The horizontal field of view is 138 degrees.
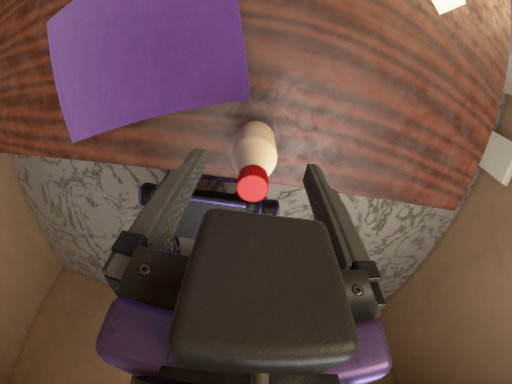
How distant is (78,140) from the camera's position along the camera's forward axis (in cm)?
33.2

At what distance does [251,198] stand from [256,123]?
0.146m

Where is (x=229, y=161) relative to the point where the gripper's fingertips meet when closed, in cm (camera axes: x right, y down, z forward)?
(-4.6, -3.2, 20.0)

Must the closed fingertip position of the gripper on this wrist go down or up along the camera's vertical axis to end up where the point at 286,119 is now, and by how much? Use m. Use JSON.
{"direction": "up", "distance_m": 0.095}

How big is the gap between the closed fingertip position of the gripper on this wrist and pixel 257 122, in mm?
171

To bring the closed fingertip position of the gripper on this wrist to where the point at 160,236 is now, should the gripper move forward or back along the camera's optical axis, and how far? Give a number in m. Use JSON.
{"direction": "back", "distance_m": 0.083}

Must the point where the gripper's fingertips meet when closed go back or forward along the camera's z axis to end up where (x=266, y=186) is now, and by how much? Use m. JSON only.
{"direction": "forward", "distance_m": 0.039}

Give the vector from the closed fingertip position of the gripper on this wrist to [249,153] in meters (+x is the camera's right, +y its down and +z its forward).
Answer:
(-0.007, -0.022, 0.068)

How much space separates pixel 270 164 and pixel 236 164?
4.0 centimetres

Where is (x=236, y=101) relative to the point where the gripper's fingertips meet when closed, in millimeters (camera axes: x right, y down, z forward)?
(-30, -118, 138)

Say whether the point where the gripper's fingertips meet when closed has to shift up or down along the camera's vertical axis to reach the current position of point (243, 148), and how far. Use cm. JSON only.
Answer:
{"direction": "up", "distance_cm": 3.0}

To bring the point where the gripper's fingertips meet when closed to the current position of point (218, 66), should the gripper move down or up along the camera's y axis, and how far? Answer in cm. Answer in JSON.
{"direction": "up", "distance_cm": 16.7}

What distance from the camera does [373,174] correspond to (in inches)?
14.67

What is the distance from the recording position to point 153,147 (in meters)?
0.352

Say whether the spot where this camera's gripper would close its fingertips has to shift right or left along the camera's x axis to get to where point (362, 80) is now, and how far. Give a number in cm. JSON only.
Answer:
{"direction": "right", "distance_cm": 17.2}

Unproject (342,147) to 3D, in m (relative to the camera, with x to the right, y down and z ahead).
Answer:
(0.152, -0.078, 0.346)

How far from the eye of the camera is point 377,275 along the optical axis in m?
0.074

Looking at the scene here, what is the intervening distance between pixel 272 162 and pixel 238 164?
0.041 metres

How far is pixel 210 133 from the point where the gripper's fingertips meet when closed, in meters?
0.203

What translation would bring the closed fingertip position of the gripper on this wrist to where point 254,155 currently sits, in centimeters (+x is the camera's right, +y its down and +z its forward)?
(-0.1, -1.9, 6.5)
